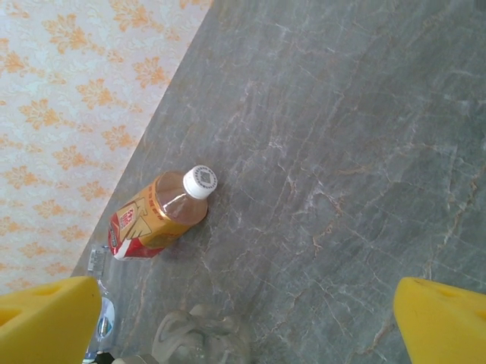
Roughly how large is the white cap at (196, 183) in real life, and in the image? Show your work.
True size ≈ 3.4 cm
Edges: (187, 193), (212, 170)
Apparent size = √((212 − 187)² + (193 − 170)²) = 34 px
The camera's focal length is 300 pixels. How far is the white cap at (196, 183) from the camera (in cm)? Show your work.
Depth = focal length × true size / apparent size = 300 × 3.4 / 34 = 30.0 cm
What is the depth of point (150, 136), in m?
0.52
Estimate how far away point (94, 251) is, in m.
0.45
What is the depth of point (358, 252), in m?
0.19
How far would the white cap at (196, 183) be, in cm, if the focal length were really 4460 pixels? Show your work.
Depth = focal length × true size / apparent size = 4460 × 3.4 / 34 = 446.0 cm
